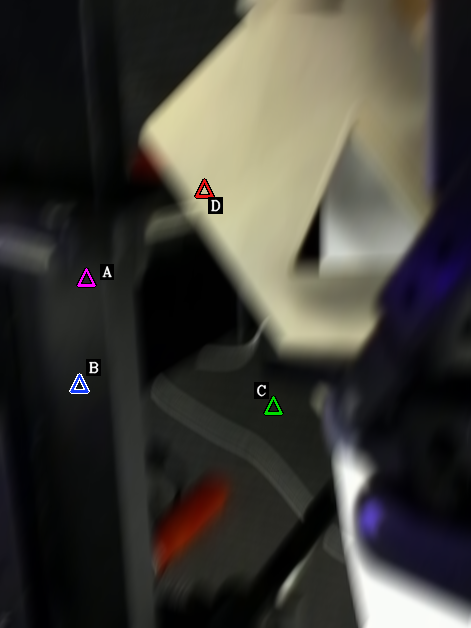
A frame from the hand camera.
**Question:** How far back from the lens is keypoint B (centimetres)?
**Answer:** 22.3

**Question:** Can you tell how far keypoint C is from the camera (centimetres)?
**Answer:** 127.4

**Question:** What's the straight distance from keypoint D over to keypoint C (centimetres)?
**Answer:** 111.0

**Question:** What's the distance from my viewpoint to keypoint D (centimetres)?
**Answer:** 19.0

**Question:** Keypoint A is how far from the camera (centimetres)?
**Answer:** 20.8

